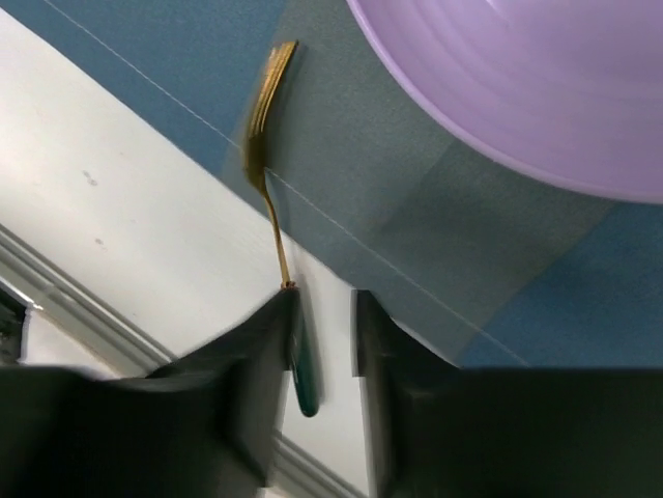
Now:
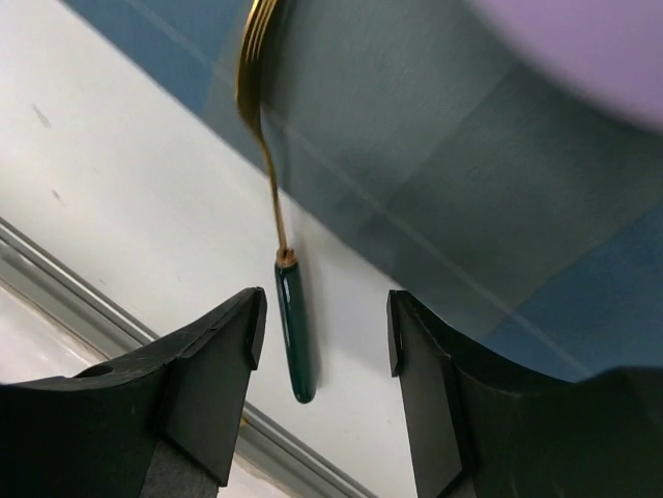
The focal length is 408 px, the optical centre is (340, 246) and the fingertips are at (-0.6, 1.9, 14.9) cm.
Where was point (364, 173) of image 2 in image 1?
[349, 220]
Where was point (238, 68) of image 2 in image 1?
[246, 142]
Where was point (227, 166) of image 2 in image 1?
[239, 216]
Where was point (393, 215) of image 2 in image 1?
[375, 253]
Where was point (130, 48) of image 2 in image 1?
[161, 126]
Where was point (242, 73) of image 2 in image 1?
[249, 145]
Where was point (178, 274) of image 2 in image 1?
[200, 305]
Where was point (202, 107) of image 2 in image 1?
[220, 171]
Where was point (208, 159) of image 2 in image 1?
[224, 211]
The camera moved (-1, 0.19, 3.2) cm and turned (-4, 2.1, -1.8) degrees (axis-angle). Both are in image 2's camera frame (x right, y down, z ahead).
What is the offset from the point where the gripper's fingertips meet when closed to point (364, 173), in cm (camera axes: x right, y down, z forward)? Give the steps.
In image 1: (349, 220)
Lens distortion: small
With the camera's turn undone = (349, 220) rotated by (4, -2.1, 1.8) degrees = (335, 191)
Shift in x = 335 - 364 = -29 px
Pixels from centre = 335 - 340 = -5 px
Depth = (focal length * move right - pixels from centre * move ahead) / shift = (408 * (-1) - (-5) * 3.2) / (-29) = (-408 - (-16)) / (-29) = -392 / (-29) = 13.5 cm
Right of the camera = (x - centre x) * depth / focal length = (364 - 340) * 13.5 / 408 = 0.8 cm
Down from the camera = (y - centre y) * depth / focal length = (173 - 246) * 13.5 / 408 = -2.4 cm
Offset = (right, down, depth) - fingertips = (0.8, -2.4, 13.5) - (-0.6, 1.9, 14.9) = (1.4, -4.3, -1.4) cm
Is that point where the fingertips would close? no
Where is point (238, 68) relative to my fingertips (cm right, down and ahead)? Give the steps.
In image 1: (246, 142)
Lens distortion: small
With the camera's turn undone = (246, 142) rotated by (4, -2.1, 1.8) degrees = (232, 107)
Shift in y = 107 - 68 = 39 px
Pixels from centre = 107 - 246 = -139 px
Depth = (focal length * move down - pixels from centre * move ahead) / shift = (408 * 0.19 - (-139) * 3.2) / 39 = (77.52 - (-444.8)) / 39 = 522.32 / 39 = 13.4 cm
Right of the camera = (x - centre x) * depth / focal length = (238 - 340) * 13.4 / 408 = -3.4 cm
Down from the camera = (y - centre y) * depth / focal length = (68 - 246) * 13.4 / 408 = -5.8 cm
Offset = (right, down, depth) - fingertips = (-3.4, -5.8, 13.4) - (-0.6, 1.9, 14.9) = (-2.8, -7.7, -1.5) cm
Is that point where the fingertips would close? no
